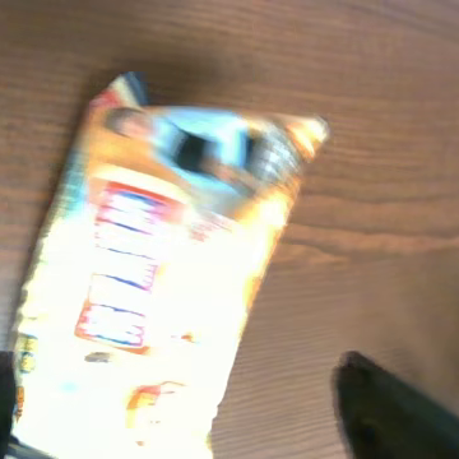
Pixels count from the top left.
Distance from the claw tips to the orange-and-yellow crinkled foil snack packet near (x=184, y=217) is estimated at 0.097 meters.
